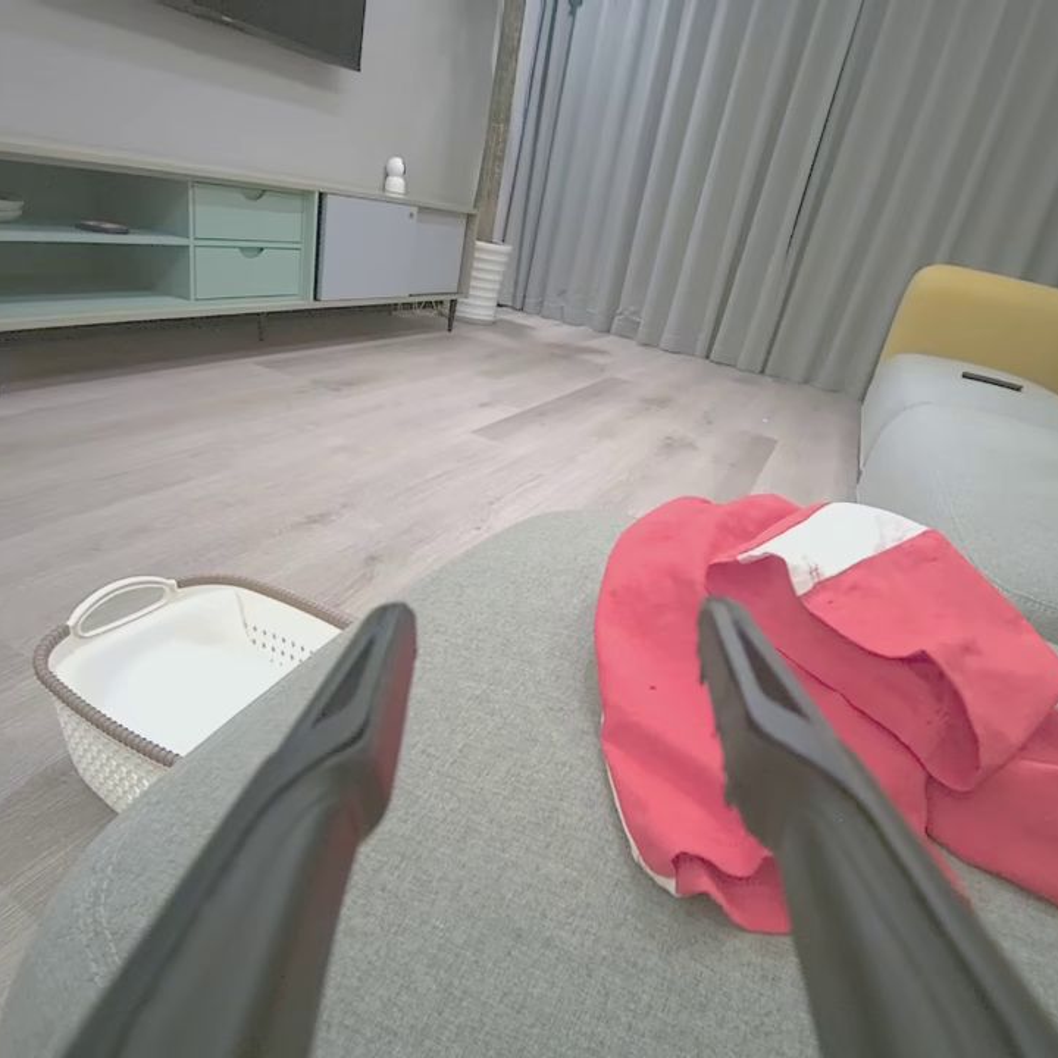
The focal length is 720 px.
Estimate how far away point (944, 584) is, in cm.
37.1
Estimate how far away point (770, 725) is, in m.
0.081
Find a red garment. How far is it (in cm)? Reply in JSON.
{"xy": [933, 678], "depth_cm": 28.1}
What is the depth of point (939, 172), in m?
3.206
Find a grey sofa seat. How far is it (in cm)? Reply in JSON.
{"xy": [522, 949], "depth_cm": 23.4}
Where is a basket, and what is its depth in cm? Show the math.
Pixel: (169, 651)
Endpoints: (64, 737), (254, 581)
Apparent span = √((254 − 64)² + (737 − 581)²) = 246 px
Physical span ≈ 25.5 cm
Depth = focal length × physical span / apparent span = 720 × 25.5 / 246 = 74.6 cm
